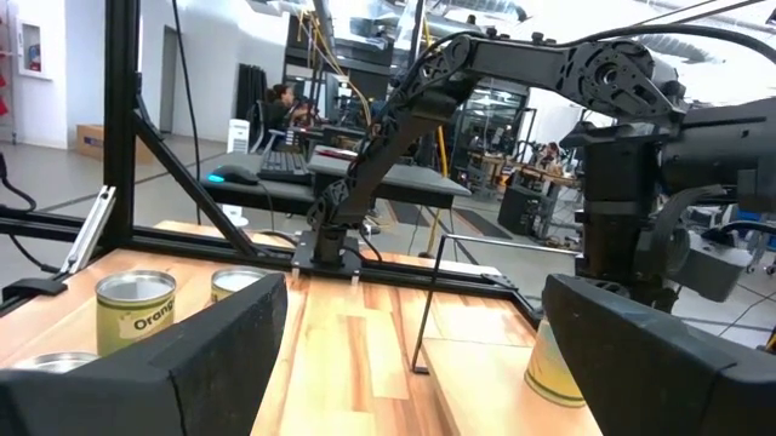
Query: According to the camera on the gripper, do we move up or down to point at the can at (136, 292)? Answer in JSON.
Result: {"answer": "down"}
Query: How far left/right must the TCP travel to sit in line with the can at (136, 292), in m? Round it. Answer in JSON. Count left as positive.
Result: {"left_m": 0.24}
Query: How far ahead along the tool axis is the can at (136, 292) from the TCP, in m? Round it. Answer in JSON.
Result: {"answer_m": 0.22}
